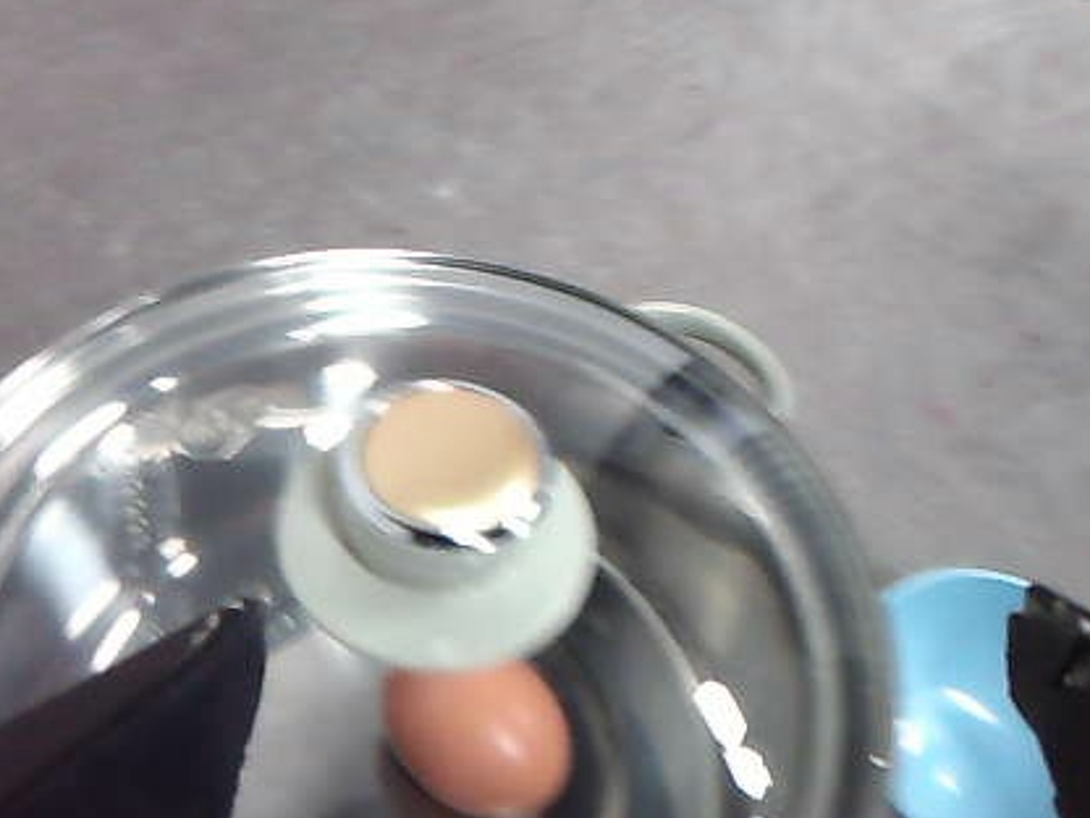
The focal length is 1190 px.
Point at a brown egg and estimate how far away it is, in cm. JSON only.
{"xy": [483, 740], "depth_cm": 33.0}
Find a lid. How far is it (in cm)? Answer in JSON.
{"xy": [431, 426], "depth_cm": 26.2}
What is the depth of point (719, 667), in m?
0.363
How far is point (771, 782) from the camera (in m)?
0.308
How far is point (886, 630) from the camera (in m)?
0.318
